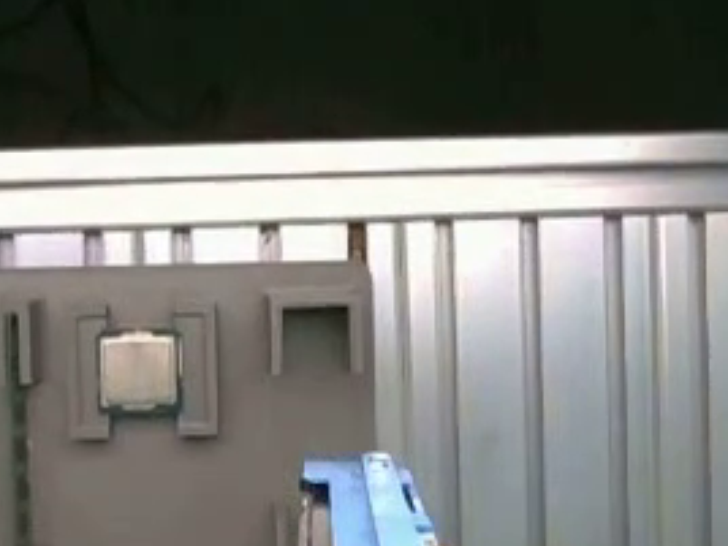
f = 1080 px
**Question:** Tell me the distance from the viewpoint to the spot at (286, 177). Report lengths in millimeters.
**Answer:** Around 493 mm.

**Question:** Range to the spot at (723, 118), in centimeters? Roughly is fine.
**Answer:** Around 138 cm.

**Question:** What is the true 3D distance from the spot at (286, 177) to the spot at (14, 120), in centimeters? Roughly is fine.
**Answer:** Around 90 cm.

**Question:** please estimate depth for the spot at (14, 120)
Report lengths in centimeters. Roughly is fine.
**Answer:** Around 129 cm.

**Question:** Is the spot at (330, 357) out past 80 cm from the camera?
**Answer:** Nope.

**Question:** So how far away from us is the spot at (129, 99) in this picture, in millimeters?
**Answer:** Around 1301 mm.

